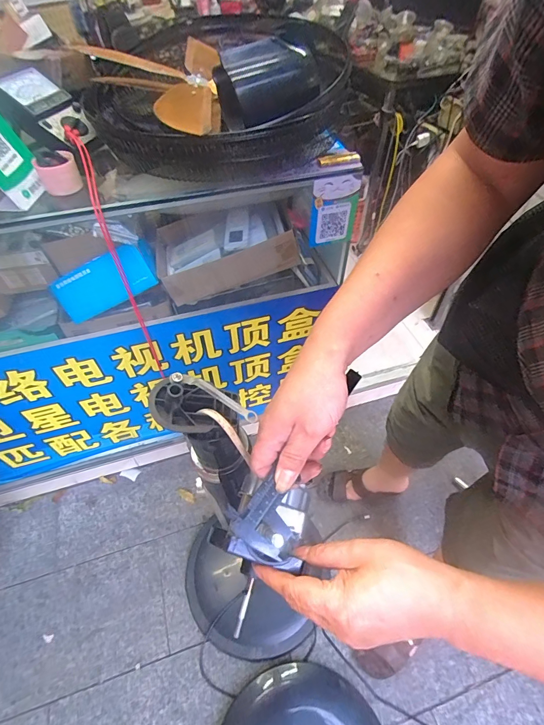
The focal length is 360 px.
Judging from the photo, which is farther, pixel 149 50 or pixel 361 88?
pixel 361 88

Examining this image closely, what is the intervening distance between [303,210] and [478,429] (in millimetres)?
843

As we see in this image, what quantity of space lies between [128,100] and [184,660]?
1407 millimetres

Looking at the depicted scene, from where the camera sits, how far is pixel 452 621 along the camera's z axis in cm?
27.4

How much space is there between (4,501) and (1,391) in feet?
2.156

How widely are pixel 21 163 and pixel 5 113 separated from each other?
0.433 feet

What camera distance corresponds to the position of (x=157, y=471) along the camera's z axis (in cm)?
137.1

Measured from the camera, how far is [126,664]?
1001mm

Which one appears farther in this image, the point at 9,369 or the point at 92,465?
the point at 92,465

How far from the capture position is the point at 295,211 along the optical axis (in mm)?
1134

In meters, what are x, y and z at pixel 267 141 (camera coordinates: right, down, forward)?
(-0.007, -0.353, 0.581)

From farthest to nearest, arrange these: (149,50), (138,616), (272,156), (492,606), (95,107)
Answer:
(138,616) > (149,50) > (95,107) > (272,156) > (492,606)

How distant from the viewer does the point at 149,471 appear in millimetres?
1372

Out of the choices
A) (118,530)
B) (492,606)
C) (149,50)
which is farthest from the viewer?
(118,530)

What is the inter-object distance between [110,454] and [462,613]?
1.219 m

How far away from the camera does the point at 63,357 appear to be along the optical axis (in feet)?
2.832

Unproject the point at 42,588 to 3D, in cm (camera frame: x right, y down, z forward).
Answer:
(-71.6, 70.5, 113.7)

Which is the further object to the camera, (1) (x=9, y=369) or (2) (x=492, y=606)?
(1) (x=9, y=369)

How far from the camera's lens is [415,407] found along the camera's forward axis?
26.67 inches

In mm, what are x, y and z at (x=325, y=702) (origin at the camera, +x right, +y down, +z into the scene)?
(141, 889, 952)

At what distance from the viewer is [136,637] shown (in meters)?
1.038

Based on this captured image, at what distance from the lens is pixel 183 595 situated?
109.8 centimetres

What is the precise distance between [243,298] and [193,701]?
1042mm
